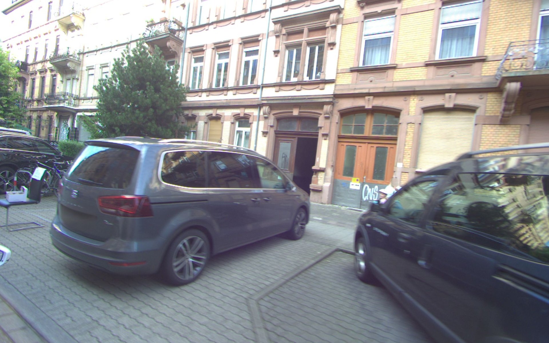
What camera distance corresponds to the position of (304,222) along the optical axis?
5955mm

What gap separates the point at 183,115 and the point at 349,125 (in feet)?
30.2

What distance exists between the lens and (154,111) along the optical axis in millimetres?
13782

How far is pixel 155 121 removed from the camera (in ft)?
46.1

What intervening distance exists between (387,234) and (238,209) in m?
1.98

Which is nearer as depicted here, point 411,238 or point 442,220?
point 442,220

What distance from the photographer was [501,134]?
29.5ft

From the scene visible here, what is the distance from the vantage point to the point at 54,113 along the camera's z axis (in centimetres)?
2561

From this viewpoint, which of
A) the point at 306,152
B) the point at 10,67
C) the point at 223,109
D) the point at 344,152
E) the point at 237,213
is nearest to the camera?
the point at 237,213

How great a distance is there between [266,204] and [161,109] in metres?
11.0

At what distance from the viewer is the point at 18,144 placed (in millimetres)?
8239

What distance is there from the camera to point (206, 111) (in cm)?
1578

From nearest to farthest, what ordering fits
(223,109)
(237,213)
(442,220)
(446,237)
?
1. (446,237)
2. (442,220)
3. (237,213)
4. (223,109)

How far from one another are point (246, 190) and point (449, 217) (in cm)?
264

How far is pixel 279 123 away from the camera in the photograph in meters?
13.9

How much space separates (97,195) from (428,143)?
1044 cm

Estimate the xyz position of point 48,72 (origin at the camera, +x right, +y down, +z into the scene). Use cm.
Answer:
(-2165, -975, 2683)

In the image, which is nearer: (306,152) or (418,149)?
(418,149)

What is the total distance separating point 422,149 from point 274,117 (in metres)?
6.46

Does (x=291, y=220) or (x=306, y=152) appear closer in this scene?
(x=291, y=220)

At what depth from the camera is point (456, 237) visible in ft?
7.76

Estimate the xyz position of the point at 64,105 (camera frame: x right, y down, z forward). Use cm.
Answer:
(-1836, -614, 2447)

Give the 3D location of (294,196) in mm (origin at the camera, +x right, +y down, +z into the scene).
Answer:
(356, 319, 5421)
